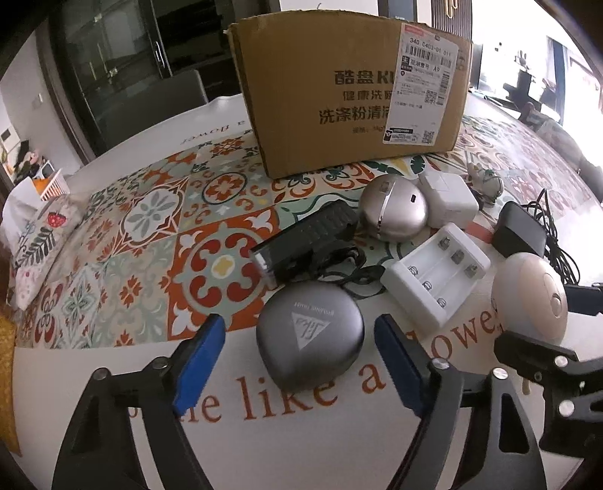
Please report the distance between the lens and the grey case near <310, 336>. 102 millimetres
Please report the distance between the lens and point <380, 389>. 106 millimetres
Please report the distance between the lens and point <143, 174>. 286 millimetres
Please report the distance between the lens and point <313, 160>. 207 millimetres
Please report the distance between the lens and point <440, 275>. 127 millimetres
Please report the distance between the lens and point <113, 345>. 133 millimetres
